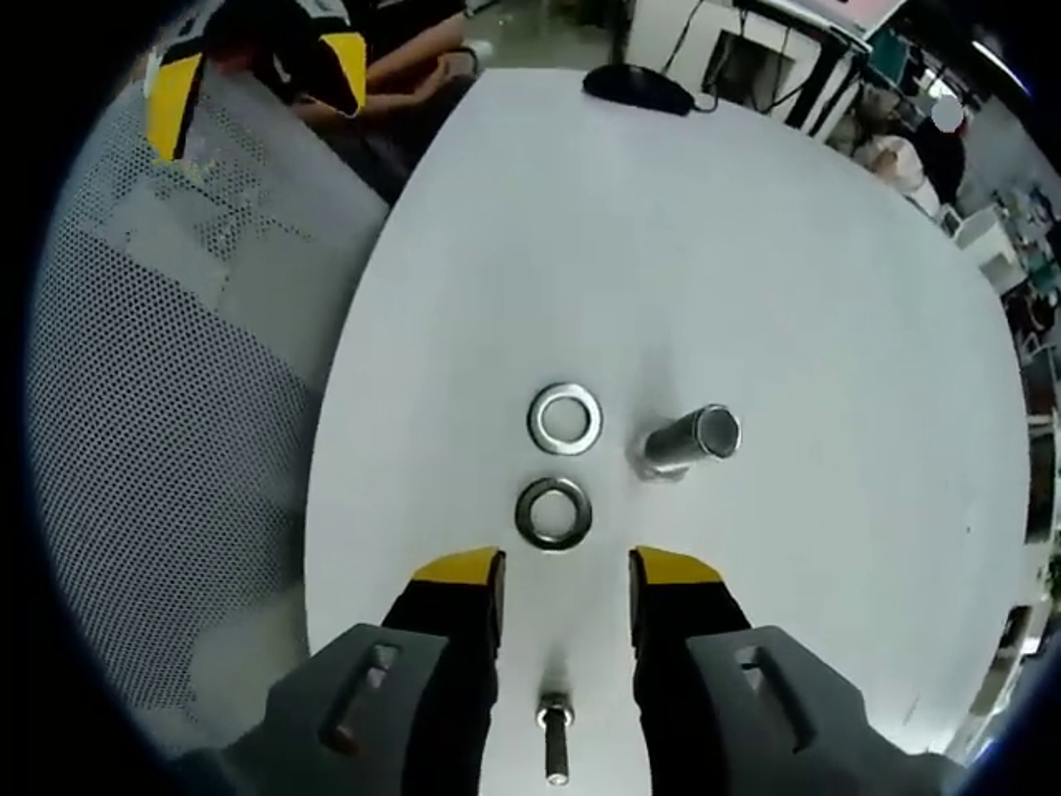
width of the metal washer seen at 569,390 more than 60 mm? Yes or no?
no

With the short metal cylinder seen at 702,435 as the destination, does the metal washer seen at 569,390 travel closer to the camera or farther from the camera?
closer

